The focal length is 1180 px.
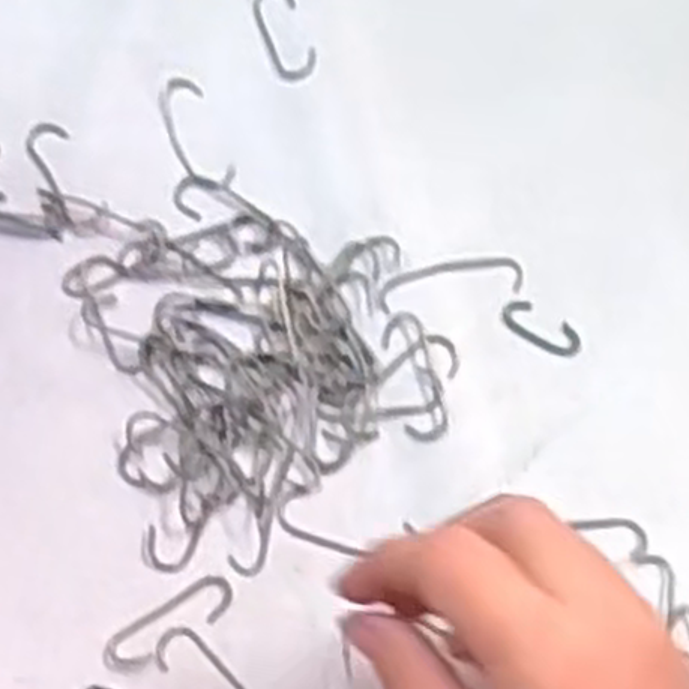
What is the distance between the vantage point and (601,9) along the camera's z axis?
459mm

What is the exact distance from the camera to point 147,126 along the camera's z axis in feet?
1.419

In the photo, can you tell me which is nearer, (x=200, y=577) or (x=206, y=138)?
(x=200, y=577)

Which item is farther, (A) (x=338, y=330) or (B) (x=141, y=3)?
(B) (x=141, y=3)

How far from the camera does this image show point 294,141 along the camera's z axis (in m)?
0.433

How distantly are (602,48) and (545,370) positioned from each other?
130 mm

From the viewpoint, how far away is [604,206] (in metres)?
0.427

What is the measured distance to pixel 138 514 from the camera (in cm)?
37.7

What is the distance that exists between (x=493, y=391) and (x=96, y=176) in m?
0.159

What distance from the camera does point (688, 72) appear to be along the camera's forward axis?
44.8cm

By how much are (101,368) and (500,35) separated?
194 mm

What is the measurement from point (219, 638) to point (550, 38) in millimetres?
252

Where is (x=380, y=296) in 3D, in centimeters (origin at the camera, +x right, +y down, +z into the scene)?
(1.2, -1.6, 40.7)

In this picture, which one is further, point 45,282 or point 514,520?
point 45,282

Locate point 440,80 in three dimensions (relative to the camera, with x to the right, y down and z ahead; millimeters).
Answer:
(35, -96, 446)

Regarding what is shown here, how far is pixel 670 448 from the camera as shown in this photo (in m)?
0.395

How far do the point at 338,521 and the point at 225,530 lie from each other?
37 mm

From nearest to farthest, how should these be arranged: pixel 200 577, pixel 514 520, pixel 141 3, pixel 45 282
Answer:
pixel 514 520, pixel 200 577, pixel 45 282, pixel 141 3

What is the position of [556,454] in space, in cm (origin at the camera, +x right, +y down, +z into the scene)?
(6.9, 3.6, 39.1)

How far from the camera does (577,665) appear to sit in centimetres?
26.5

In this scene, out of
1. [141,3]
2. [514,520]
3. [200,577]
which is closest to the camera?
[514,520]

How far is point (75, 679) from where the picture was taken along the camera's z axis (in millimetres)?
356

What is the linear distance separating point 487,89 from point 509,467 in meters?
0.145
